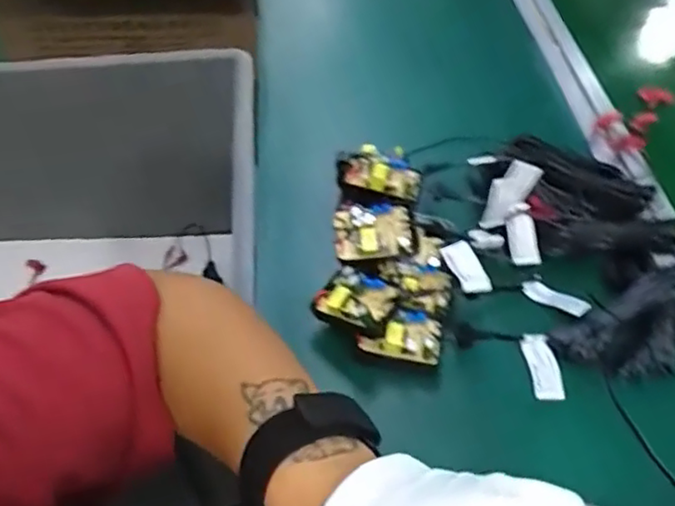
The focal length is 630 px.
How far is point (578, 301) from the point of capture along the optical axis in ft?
1.48

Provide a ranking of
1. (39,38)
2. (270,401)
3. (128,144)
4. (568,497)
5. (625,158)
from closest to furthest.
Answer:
(568,497) → (270,401) → (625,158) → (128,144) → (39,38)

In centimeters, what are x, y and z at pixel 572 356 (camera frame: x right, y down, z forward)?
(15.3, 6.8, 41.7)

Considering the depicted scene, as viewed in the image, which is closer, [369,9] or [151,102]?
[151,102]

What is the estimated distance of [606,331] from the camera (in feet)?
1.37

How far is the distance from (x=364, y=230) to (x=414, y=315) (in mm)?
68

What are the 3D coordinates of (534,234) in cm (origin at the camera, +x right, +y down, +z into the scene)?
(14.7, -1.4, 47.5)

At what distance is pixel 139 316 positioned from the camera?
324 millimetres

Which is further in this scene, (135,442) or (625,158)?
(625,158)

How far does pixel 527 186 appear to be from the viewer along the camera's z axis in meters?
0.45

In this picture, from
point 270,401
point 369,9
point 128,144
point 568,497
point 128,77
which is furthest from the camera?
point 369,9

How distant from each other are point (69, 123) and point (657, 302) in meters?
0.64

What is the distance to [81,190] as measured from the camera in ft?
2.65

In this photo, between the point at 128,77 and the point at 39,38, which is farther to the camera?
the point at 39,38

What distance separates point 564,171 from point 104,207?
59.0 centimetres

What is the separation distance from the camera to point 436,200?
0.47m

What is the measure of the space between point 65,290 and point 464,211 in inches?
11.37

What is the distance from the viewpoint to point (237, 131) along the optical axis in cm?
63.6

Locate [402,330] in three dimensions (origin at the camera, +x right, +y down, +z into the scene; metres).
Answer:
(0.043, 0.051, 0.416)

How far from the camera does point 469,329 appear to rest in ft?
1.39

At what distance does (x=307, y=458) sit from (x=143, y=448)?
0.10m

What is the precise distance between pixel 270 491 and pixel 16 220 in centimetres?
70.3

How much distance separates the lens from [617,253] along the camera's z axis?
1.528 feet
